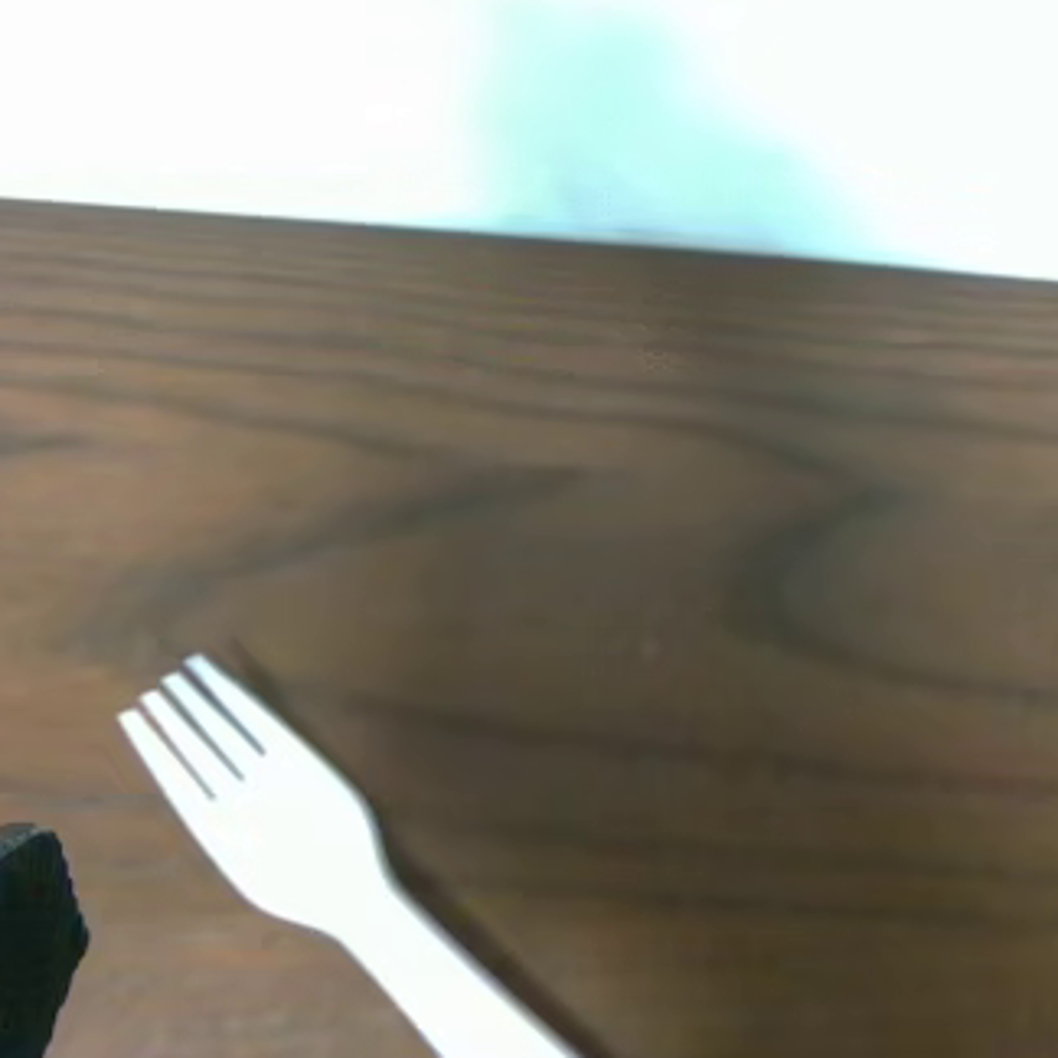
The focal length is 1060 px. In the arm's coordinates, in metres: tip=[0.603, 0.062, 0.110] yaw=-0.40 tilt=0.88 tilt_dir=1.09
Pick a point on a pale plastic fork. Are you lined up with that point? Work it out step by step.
Pale plastic fork: pixel (272, 811)
Where the gripper would land, going straight down: (509, 989)
Offset right in the image ≈ -0.047 m
Offset up in the image ≈ 0.031 m
Image right, in the arm's axes = (cos(yaw), sin(yaw)) = (cos(-0.40), sin(-0.40)) = (0.921, -0.389)
Image up, in the arm's axes = (-sin(yaw), cos(yaw)) = (0.389, 0.921)
Move = offset right × image right + offset up × image up = -0.047 × (0.921, -0.389) + 0.031 × (0.389, 0.921) = (-0.031, 0.047) m
Goal = tip + move = (0.603, 0.062) + (-0.031, 0.047) = (0.572, 0.109) m
Distance to move = √((-0.031)² + 0.047²) = 0.056 m
Lined up (within 0.02 m)? 0.056 ≥ 0.02, so no
